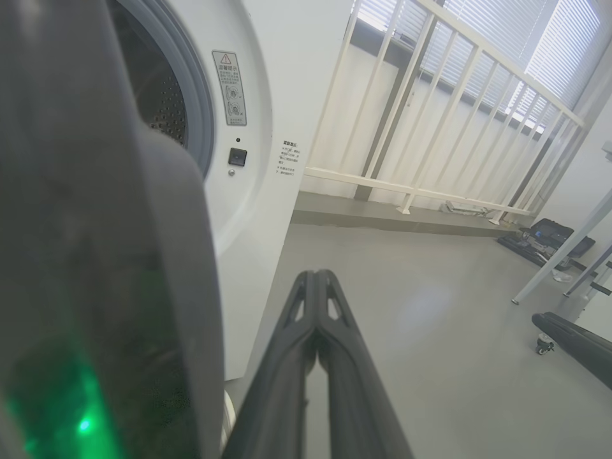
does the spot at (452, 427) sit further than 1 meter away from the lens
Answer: No
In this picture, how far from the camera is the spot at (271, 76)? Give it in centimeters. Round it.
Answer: 35 centimeters
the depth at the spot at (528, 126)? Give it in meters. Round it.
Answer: 1.70 meters
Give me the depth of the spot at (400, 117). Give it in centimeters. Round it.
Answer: 140 centimeters
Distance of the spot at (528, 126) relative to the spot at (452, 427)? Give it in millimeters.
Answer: 1727 millimeters
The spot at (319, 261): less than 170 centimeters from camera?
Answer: Yes
